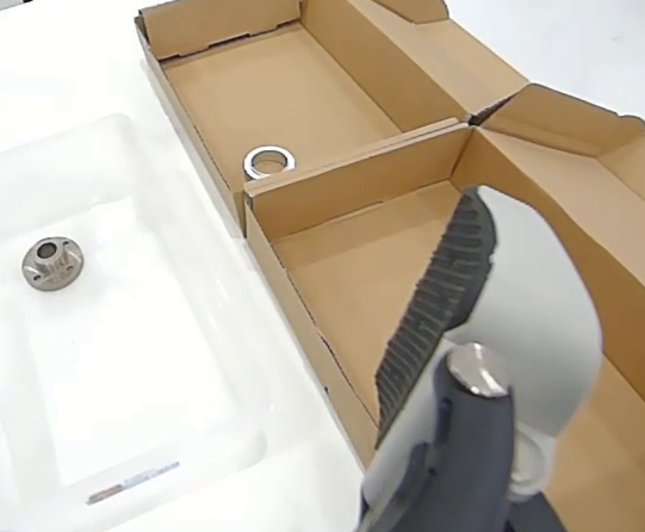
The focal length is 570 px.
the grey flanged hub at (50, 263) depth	18 inches.
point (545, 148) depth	23 inches.
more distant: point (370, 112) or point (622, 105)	Point (622, 105).
